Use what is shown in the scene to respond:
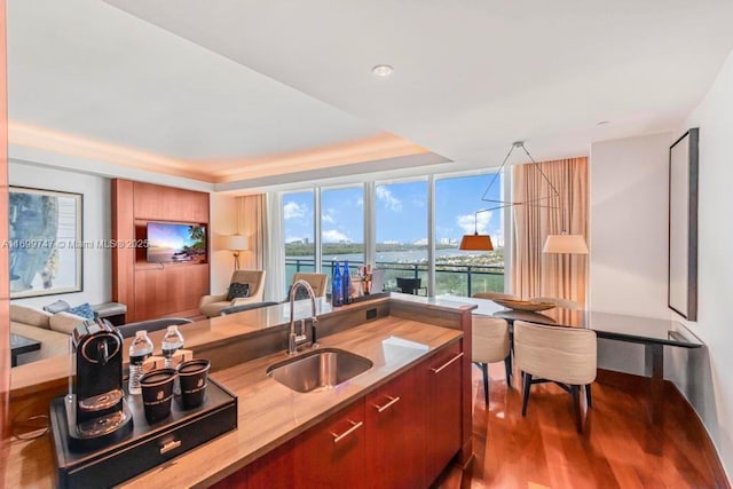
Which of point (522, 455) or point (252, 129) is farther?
point (252, 129)

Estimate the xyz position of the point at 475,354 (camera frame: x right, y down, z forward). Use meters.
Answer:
(0.96, 0.96, 2.92)

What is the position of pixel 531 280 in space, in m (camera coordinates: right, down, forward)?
(2.15, 0.46, 4.35)

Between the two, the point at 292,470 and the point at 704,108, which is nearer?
the point at 292,470

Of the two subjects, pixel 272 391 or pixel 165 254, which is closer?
pixel 272 391

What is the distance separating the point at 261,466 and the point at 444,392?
4.10 feet

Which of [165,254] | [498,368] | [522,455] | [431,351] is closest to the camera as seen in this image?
[431,351]

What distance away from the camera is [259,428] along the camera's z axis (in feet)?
3.41

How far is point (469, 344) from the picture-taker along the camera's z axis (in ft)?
7.34

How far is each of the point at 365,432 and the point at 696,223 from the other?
2817mm

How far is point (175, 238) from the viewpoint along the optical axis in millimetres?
6027

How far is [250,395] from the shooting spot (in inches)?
49.8

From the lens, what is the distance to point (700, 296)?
2.42 m

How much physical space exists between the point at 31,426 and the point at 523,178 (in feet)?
15.7

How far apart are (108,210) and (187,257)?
144cm

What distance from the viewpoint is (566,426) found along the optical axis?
259cm

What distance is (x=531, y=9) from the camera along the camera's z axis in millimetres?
1390

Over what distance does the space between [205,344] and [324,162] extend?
4.57m

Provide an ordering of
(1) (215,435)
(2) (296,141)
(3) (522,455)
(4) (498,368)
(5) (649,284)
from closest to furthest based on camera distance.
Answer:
(1) (215,435) → (3) (522,455) → (5) (649,284) → (4) (498,368) → (2) (296,141)

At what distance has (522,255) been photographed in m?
4.39

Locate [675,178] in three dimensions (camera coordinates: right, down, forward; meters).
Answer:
(2.68, -0.58, 2.91)

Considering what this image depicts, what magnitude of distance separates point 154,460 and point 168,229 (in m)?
5.89

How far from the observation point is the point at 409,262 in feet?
18.6
